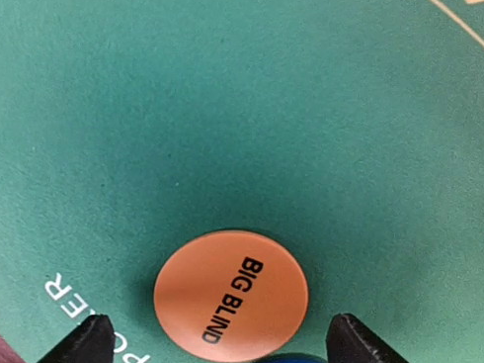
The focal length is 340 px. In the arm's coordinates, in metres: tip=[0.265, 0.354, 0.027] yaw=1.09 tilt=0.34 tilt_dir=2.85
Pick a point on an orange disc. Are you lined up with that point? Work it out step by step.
Orange disc: at (231, 294)
Spot straight below the gripper: (222, 325)
Gap right in the image ≈ 0.003 m
Gap up in the image ≈ 0.012 m
Image right, in the arm's axes = (cos(yaw), sin(yaw)) = (cos(1.09), sin(1.09)) = (0.462, 0.887)
Image up, in the arm's axes = (-sin(yaw), cos(yaw)) = (-0.887, 0.462)
Move = gap right × image right + gap up × image up = 0.003 × (0.462, 0.887) + 0.012 × (-0.887, 0.462) = (-0.009, 0.008) m
Goal = tip + move = (0.265, 0.354) + (-0.009, 0.008) = (0.256, 0.362) m
Distance to move = √((-0.009)² + 0.008²) = 0.012 m
Lined up (within 0.02 m)? 0.012 < 0.02, so yes
